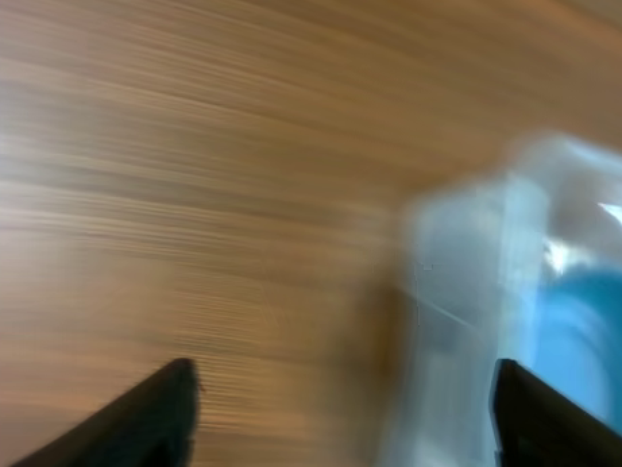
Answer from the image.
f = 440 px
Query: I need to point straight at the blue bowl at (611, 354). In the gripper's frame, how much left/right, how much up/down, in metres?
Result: right 0.214 m and down 0.177 m
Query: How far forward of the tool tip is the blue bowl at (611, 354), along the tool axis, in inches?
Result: approx. 7.9 in
